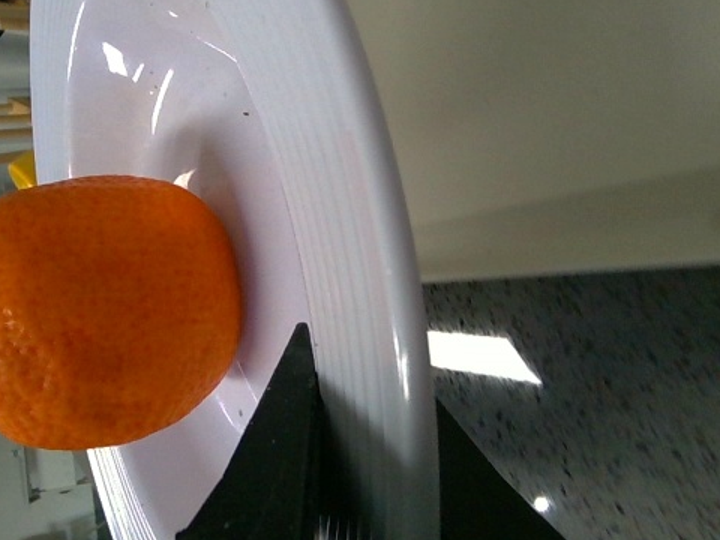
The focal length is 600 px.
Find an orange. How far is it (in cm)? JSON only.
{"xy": [96, 291], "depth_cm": 12.2}
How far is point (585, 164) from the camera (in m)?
0.147
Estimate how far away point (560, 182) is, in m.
0.154
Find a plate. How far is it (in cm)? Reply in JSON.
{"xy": [200, 63], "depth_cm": 14.8}
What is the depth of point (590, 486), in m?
0.161
